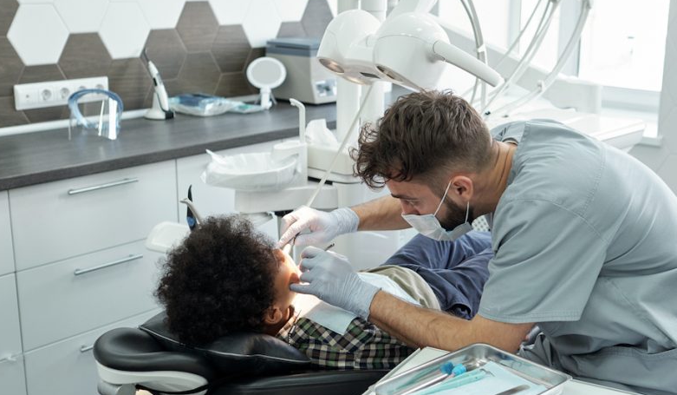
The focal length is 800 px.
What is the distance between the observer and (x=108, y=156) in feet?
7.80

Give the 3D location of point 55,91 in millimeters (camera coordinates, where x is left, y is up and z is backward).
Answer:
(959, 359, -2758)

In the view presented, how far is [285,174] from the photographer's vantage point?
1965mm

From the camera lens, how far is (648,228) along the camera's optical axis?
4.56 ft

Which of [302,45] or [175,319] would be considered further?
[302,45]

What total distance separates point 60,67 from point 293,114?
34.3 inches

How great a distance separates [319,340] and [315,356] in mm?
33

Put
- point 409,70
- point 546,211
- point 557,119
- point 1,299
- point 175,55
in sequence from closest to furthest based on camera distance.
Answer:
point 546,211
point 409,70
point 1,299
point 557,119
point 175,55

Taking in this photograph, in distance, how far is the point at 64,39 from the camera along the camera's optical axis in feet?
9.03

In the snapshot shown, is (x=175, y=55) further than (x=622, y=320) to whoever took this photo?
Yes

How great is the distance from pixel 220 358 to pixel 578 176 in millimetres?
686

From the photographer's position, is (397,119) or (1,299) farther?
(1,299)

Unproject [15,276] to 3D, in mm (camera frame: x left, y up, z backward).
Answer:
(877, -214, -2202)

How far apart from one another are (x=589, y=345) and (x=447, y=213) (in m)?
0.36

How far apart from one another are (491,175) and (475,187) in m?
0.04

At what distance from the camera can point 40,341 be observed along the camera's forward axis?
2293 millimetres

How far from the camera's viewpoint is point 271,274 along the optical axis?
1.55 m

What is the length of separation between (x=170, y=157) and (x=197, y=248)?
3.53 ft

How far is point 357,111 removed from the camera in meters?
2.15

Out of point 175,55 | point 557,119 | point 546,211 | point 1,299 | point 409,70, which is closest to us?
point 546,211

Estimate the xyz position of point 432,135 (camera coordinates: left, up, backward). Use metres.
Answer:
(-0.17, 0.11, -1.42)

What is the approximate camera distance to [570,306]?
1.32 m

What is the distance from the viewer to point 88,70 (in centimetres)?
284
